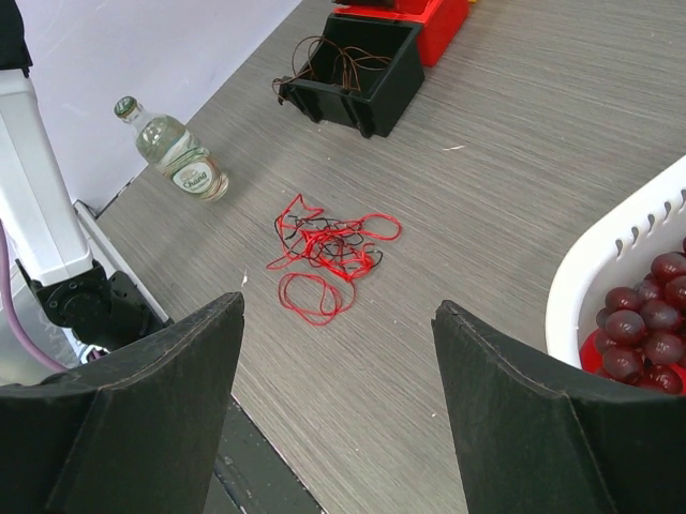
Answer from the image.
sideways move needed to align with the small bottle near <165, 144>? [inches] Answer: left 8.4 inches
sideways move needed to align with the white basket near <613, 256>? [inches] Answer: right 6.3 inches
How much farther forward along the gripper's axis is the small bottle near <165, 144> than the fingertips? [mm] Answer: ~340 millimeters
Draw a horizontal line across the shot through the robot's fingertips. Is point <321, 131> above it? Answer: yes
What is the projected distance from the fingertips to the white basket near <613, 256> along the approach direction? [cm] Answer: ~7.5 centimeters
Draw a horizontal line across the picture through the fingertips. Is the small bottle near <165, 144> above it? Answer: yes
